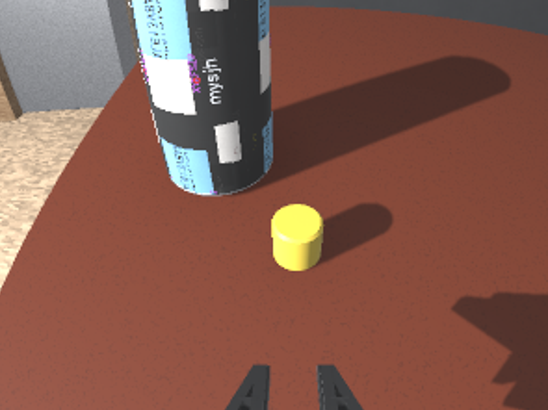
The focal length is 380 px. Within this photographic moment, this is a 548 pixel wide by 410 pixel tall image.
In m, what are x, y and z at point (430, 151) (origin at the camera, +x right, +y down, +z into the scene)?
(0.104, -0.035, 0.239)

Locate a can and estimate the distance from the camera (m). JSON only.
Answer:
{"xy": [207, 65], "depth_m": 0.154}

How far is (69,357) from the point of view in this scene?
149 mm

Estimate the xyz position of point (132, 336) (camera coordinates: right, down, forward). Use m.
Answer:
(-0.063, 0.059, 0.157)

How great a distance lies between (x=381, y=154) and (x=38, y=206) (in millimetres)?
1211

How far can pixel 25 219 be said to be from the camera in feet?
3.491

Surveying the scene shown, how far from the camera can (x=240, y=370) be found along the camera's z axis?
0.148 meters

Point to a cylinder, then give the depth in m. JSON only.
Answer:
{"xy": [298, 236], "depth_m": 0.164}

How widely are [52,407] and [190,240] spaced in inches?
4.25

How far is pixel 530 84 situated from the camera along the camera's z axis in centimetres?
31.2

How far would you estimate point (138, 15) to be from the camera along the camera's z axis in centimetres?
14.3

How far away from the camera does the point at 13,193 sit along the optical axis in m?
1.147

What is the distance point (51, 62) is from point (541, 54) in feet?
5.345

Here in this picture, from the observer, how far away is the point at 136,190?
221mm

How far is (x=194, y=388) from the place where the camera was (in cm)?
14.2

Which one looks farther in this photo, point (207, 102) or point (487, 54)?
point (487, 54)

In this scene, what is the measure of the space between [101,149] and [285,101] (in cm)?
14.0
